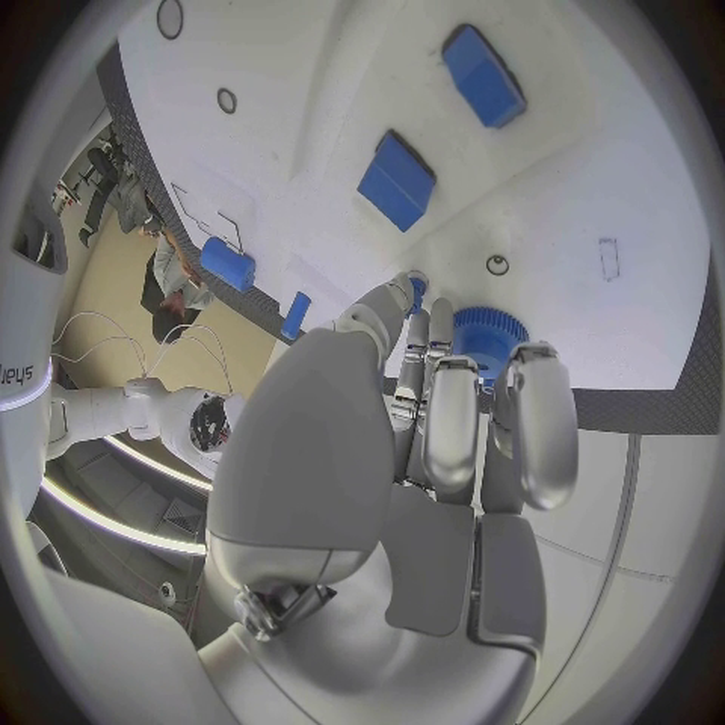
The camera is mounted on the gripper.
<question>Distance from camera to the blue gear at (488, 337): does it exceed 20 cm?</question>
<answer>no</answer>
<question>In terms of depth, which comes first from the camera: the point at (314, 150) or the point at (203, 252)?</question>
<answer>The point at (314, 150) is in front.</answer>
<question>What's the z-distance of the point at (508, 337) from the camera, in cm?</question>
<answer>10.2 cm, roughly.</answer>
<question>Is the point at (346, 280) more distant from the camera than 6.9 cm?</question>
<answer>yes</answer>
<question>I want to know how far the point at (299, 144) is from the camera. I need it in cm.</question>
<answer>Roughly 6.8 cm from the viewpoint.</answer>
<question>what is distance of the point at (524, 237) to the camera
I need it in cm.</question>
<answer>The point at (524, 237) sits about 6.3 cm away.</answer>
